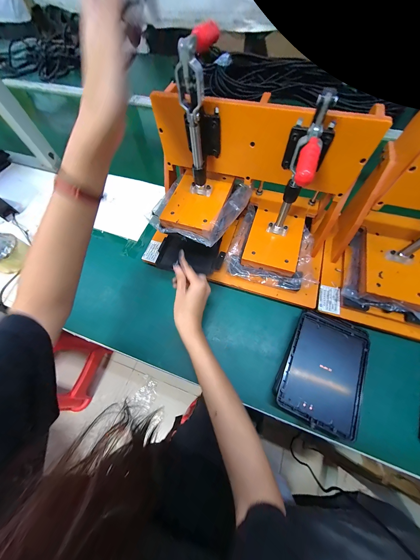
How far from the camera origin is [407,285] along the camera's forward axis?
34.8 centimetres

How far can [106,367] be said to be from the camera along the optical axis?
1.067 meters

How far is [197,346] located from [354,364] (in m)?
0.263

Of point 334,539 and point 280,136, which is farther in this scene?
point 334,539

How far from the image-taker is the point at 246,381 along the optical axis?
346 mm

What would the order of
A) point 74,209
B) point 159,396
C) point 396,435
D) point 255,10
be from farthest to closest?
point 159,396
point 396,435
point 255,10
point 74,209

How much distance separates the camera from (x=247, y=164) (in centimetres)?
33.9

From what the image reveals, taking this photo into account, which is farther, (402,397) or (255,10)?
(402,397)

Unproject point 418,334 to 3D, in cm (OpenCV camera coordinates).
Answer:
(36.9, 9.6, 35.2)

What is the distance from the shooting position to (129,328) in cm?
42.0

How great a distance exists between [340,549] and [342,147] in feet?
2.191

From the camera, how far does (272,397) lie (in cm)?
34.0

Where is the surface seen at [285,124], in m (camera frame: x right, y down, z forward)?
(0.104, -0.213, 0.272)

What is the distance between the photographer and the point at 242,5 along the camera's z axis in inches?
10.33

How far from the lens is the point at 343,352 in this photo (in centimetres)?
34.1

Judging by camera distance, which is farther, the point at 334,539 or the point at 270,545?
the point at 270,545

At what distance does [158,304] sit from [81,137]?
0.312 meters

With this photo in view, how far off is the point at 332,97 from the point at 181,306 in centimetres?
32.2

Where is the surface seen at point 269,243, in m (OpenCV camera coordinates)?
(0.119, -0.074, 0.401)

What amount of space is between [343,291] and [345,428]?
218 millimetres

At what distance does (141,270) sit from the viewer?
473 millimetres

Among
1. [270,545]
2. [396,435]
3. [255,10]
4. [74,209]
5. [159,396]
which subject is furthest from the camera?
[159,396]

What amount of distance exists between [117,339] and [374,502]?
2.215 feet
